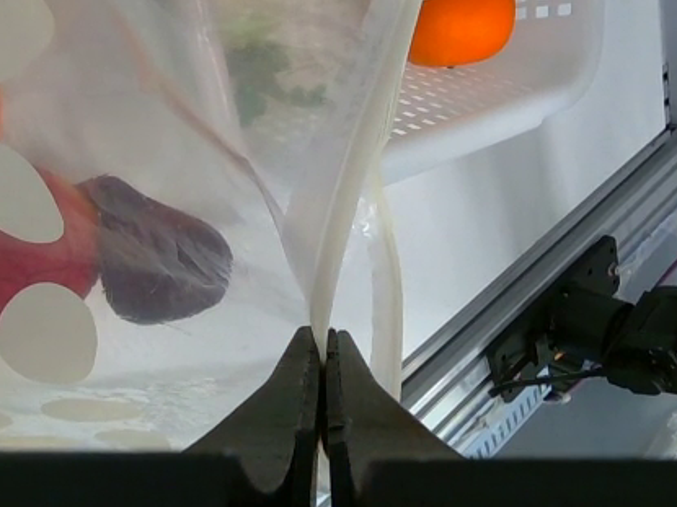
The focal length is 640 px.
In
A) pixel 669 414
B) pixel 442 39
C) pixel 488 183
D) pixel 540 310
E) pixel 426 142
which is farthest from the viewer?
pixel 669 414

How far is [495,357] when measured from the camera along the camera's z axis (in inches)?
21.95

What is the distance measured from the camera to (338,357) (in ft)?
0.393

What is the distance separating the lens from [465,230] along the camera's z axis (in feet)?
1.664

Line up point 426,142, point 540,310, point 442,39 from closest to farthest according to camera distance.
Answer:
1. point 426,142
2. point 442,39
3. point 540,310

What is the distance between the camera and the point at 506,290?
0.566m

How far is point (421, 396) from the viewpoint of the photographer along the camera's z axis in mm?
517

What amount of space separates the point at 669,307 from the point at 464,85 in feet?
0.932

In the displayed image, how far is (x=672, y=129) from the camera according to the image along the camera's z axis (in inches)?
28.81

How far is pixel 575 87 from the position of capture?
0.376 m

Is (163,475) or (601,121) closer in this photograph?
(163,475)

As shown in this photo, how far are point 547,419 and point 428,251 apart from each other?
0.282m

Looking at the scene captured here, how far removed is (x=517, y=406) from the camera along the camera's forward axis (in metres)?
0.608

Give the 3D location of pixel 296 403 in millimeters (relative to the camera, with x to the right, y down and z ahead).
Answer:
(-6, 23, 95)

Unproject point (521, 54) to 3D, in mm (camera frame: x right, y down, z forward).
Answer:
(113, -123, 393)

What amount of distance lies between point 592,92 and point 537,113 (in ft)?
0.852

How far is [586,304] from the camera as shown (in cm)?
57.9

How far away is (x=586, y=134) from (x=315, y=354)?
1.765 feet

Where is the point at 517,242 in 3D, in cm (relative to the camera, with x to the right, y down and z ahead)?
(15.7, -1.0, 55.7)

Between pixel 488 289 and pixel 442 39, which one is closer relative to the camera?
pixel 442 39

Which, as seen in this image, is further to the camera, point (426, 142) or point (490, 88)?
point (490, 88)

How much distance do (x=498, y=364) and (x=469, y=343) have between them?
43 millimetres

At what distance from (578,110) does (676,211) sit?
0.839 feet
